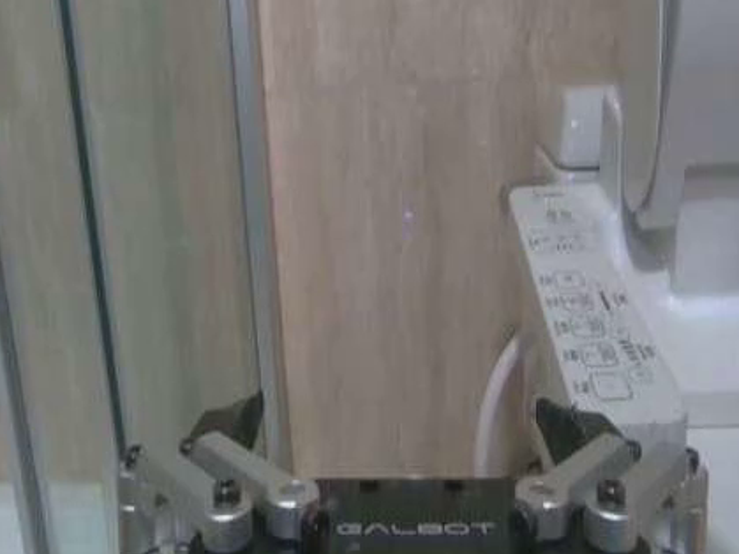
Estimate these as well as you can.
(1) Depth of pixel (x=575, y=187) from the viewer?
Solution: 56.7 centimeters
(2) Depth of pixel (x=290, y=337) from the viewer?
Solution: 83.5 centimeters
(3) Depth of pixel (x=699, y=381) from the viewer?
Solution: 42.8 centimeters
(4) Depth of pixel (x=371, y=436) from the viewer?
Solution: 86.6 centimeters
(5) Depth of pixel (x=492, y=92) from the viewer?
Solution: 75.5 centimeters
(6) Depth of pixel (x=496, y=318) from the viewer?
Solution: 82.2 centimeters
